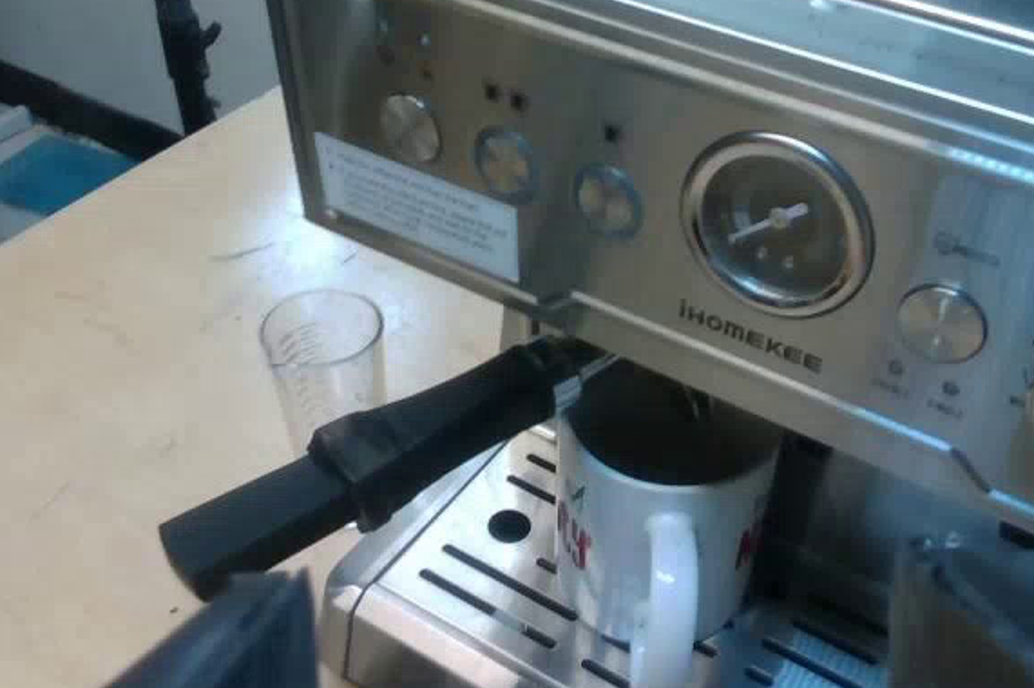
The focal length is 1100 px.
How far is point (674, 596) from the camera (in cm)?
36.0
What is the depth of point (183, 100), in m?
1.318
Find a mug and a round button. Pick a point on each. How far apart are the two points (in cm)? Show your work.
Mug: at (667, 468), depth ≈ 37.8 cm
Round button: at (940, 317), depth ≈ 24.5 cm
Difference across the image ≈ 6.7 cm
Depth difference = 37.8 - 24.5 = 13.3 cm
Straight-line distance = √(difference across the image² + depth difference²) = √(6.7² + 13.3²) = 14.9 cm
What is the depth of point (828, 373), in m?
0.271
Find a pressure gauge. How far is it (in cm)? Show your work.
Location: (775, 218)
Edge pixels: (706, 151), (850, 295)
Span in pixels = √((850 - 706)² + (295 - 151)²) = 204 px
Physical span ≈ 4.7 cm
Distance from the camera = focal length × physical span / span in pixels = 1100 × 4.7 / 204 = 25.3 cm
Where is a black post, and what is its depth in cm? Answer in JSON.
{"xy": [183, 37], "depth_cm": 125.6}
